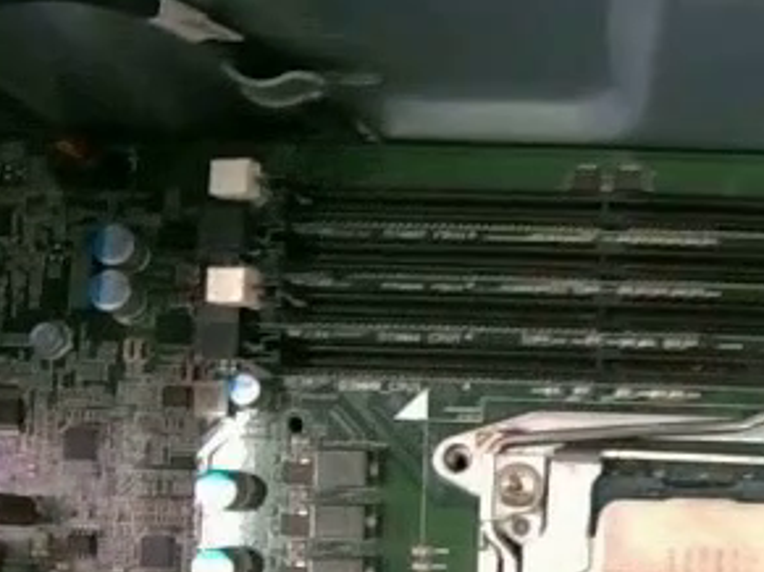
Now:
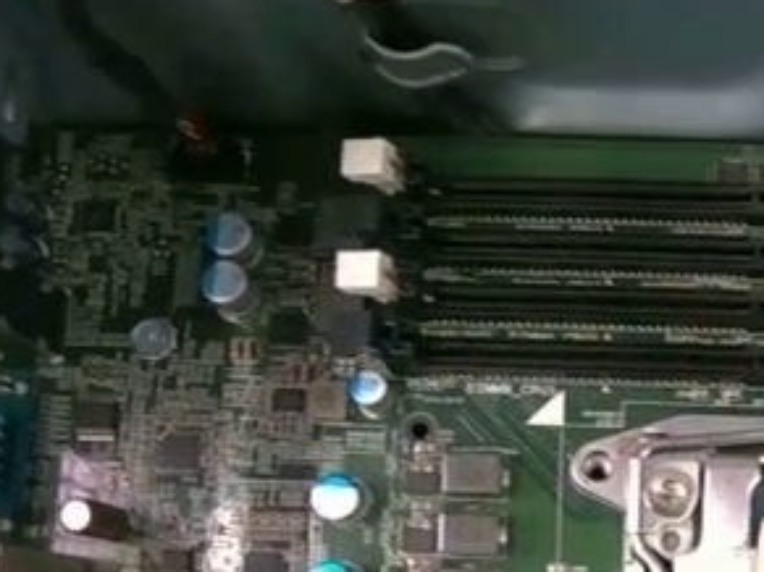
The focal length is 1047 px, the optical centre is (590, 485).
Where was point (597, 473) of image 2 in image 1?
[458, 464]
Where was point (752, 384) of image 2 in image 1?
[601, 381]
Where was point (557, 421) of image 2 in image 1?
[422, 416]
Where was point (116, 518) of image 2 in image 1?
[25, 506]
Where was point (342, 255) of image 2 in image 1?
[211, 271]
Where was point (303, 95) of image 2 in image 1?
[178, 110]
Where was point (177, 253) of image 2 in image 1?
[70, 257]
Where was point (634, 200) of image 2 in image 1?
[491, 208]
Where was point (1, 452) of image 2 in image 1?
out of view
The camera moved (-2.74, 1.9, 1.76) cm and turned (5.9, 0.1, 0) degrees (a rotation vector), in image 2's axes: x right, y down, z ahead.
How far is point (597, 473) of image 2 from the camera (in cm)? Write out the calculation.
Same point in image 1: (458, 464)
Lens distortion: small
Without the rotation = (458, 464) rotated by (-5.9, -0.1, 0) degrees = (456, 572)
Disparity in x = 456 − 597 = -141 px
Pixels from centre = 456 − 590 = -134 px
Depth = (focal length × move right − pixels from centre × move ahead) ÷ disparity = (1047 × (-2.74) − (-134) × 1.76) ÷ (-141) = (-2868.78 − (-235.84)) ÷ (-141) = -2632.94 ÷ (-141) = 18.7 cm
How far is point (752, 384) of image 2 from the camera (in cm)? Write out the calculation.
Same point in image 1: (601, 381)
Lens distortion: small
Without the rotation = (601, 381) rotated by (-5.9, -0.1, 0) degrees = (599, 489)
Disparity in x = 599 − 752 = -153 px
Pixels from centre = 599 − 590 = 9 px
Depth = (focal length × move right − pixels from centre × move ahead) ÷ disparity = (1047 × (-2.74) − 9 × 1.76) ÷ (-153) = (-2868.78 − 15.84) ÷ (-153) = -2884.62 ÷ (-153) = 18.9 cm
